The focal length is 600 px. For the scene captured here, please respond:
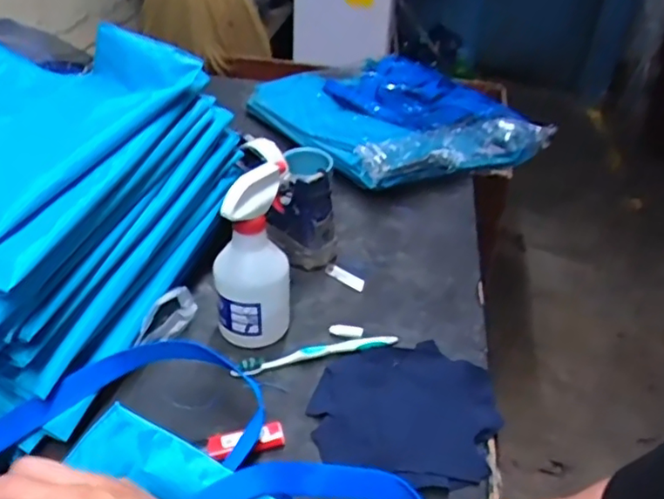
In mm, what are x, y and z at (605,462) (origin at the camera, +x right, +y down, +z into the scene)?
(692, 540, 1521)

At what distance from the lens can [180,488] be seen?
1.400 feet

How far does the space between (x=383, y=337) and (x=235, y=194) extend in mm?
229

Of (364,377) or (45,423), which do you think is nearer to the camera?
(45,423)

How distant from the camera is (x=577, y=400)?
170.0cm

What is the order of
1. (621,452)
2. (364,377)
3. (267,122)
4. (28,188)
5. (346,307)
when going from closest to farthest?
(28,188) → (364,377) → (346,307) → (267,122) → (621,452)

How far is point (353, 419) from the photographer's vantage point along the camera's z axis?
22.19 inches

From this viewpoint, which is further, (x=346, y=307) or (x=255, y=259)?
(x=346, y=307)

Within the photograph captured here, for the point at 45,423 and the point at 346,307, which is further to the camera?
the point at 346,307

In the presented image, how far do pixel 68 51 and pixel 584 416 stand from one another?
5.148 feet

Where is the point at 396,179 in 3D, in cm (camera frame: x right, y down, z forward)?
(9.5, -10.5, 89.5)

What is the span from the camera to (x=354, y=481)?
0.478 meters

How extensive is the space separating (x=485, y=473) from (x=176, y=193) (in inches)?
17.21

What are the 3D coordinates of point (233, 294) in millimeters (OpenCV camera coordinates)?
(-102, 46, 619)

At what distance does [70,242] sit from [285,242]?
30.1 cm

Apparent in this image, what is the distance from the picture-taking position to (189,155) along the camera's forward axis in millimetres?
702

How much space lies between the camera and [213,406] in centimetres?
58.6

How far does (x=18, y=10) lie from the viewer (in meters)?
1.549

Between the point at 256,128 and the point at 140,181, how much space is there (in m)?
0.557

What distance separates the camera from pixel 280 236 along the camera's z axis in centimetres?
76.8

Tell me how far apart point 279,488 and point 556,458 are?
50.59 inches

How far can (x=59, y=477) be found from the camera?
32.8 centimetres

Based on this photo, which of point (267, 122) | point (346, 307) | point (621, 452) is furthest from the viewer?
point (621, 452)
